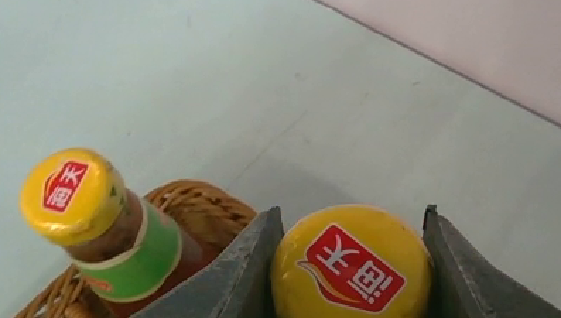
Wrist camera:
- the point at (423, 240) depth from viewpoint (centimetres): 13.3
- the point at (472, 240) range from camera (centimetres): 38.4
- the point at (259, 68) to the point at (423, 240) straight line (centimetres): 37.6
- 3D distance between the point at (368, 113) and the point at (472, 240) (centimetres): 12.5
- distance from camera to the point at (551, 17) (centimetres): 35.6
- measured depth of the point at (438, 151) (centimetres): 42.4
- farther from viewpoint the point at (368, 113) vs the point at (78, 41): point at (78, 41)
